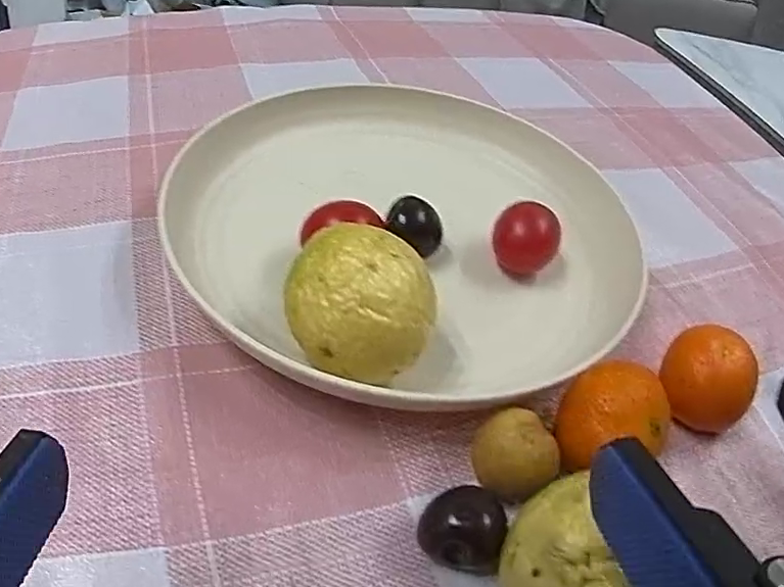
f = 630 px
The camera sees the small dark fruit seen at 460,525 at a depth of 6.0 in.
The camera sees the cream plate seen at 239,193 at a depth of 10.8 in.
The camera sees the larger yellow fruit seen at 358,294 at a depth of 7.0 in.
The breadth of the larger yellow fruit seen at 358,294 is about 1.8 in.
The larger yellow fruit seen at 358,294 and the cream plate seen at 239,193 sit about 4.5 in from each other.
